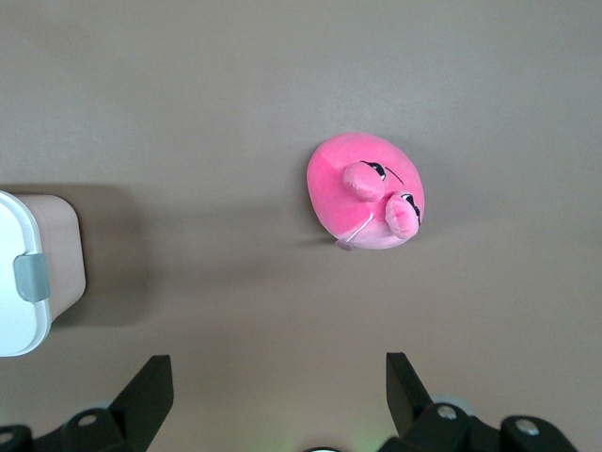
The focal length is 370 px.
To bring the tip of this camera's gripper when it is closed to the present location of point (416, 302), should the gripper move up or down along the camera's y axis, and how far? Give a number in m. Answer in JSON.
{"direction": "down", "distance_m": 0.071}

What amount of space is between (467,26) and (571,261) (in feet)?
1.385

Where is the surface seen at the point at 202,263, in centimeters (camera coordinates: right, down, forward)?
(-17.5, 6.2, 63.3)

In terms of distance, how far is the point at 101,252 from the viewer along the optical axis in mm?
635

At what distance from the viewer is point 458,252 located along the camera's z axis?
0.616 metres

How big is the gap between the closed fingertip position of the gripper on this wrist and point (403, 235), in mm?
303

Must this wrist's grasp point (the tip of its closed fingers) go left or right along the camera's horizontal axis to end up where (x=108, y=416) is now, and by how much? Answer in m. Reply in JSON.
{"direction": "left", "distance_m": 0.049}

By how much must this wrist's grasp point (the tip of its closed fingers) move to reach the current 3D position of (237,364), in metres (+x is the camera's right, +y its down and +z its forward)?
(-0.110, 0.193, 0.504)

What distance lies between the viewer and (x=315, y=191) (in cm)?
52.3

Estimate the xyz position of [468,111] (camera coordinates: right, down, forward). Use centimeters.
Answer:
(26.2, -18.3, 57.2)

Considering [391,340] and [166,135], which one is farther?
[391,340]

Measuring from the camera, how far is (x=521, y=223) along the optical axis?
0.603 m

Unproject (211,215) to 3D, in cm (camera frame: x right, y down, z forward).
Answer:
(-15.6, -2.1, 61.7)

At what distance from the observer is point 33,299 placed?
18.91 inches

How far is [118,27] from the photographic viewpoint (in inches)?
22.23

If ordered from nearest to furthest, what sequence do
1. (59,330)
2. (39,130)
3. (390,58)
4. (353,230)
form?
(353,230) → (390,58) → (39,130) → (59,330)

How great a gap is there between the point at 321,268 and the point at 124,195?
1.172 ft

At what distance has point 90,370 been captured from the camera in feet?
2.225

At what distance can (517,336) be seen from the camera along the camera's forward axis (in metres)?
0.640

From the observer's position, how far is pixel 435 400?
66.8 cm

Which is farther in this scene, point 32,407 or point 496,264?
point 32,407

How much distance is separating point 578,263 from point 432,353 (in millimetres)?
290

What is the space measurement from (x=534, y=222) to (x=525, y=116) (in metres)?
0.174

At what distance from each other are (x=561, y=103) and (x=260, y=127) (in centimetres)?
47.6

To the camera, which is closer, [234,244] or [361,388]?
[234,244]

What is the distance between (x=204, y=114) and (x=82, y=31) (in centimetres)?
22.7

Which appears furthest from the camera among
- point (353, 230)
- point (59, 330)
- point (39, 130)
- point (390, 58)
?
point (59, 330)
